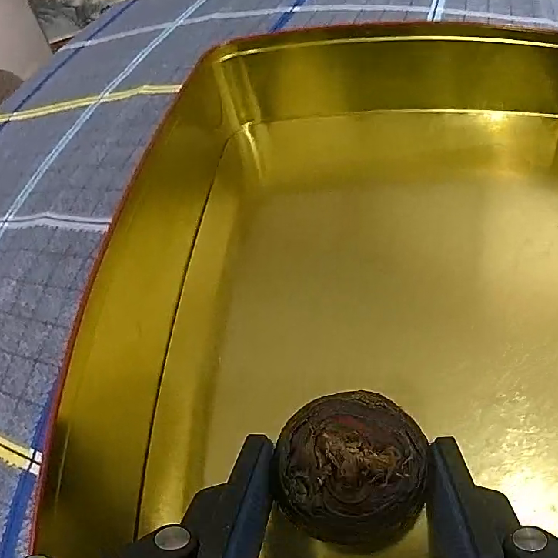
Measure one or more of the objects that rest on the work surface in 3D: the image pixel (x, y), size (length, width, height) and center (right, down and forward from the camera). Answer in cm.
dark brown walnut: [350, 468]; [3.6, 3.5, 3.1]; [1.8, 4.9, 11.0] cm

